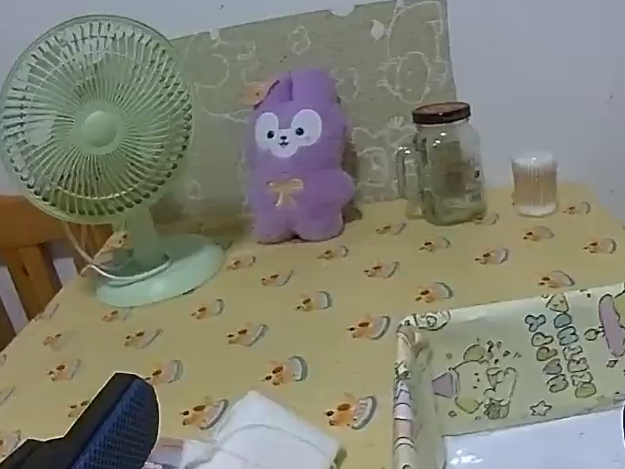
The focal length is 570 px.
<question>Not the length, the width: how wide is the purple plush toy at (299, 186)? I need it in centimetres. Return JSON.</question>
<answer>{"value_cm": 12.0}</answer>
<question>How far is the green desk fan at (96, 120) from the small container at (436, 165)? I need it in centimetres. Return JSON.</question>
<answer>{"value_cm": 38.5}</answer>
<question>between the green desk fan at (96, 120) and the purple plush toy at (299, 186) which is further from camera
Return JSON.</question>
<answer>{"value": "purple plush toy"}</answer>
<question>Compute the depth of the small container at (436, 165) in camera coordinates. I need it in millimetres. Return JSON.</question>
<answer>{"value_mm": 668}</answer>
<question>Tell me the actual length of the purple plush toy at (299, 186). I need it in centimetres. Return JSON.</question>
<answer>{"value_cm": 22.1}</answer>
